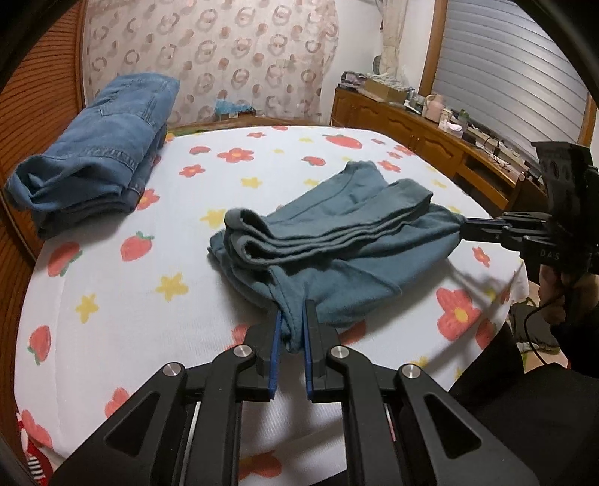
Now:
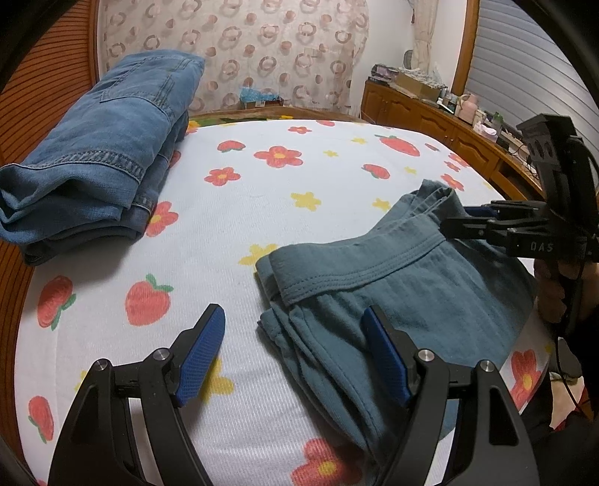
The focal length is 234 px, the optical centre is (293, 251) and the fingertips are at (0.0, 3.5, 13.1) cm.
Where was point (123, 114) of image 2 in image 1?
[122, 124]
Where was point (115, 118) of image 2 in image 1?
[116, 127]
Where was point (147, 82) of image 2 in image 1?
[136, 101]
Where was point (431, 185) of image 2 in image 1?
[354, 164]
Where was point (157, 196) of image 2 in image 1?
[144, 185]
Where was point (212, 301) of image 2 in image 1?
[180, 242]
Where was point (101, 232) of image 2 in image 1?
[105, 206]
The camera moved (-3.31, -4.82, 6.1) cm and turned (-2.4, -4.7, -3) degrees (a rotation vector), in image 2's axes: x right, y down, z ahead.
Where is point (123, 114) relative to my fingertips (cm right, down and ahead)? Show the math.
Match in image 1: (122, 124)
Lens distortion: too large to triangulate
Estimated depth ≈ 11.6 cm
Right of the camera ≈ -12.7 cm
Down from the camera ≈ -10.3 cm
Offset = (right, down, depth) − fingertips = (-12.7, -10.3, 11.6) − (0.0, 3.5, 13.1) = (-12.7, -13.8, -1.5) cm
Between the fingers? no
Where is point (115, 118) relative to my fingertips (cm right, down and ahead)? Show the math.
Match in image 1: (116, 127)
Lens distortion: too large to triangulate
Estimated depth ≈ 11.1 cm
Right of the camera ≈ -13.0 cm
Down from the camera ≈ -9.8 cm
Offset = (right, down, depth) − fingertips = (-13.0, -9.8, 11.1) − (0.0, 3.5, 13.1) = (-13.0, -13.3, -2.0) cm
Between the fingers? no
